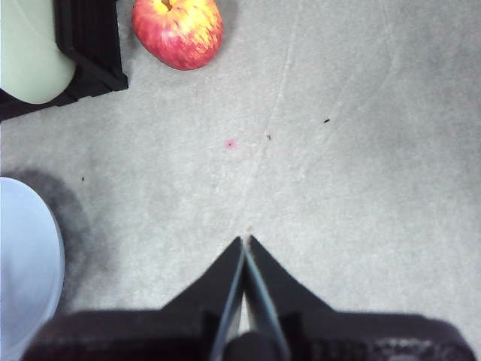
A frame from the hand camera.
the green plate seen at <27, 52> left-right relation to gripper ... left
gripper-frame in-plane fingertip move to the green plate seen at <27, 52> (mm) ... left 159; up 70
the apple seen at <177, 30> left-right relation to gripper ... left
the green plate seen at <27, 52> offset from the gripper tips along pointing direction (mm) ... 149
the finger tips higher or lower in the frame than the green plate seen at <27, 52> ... lower
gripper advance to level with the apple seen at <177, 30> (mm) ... 186
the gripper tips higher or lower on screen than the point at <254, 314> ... higher
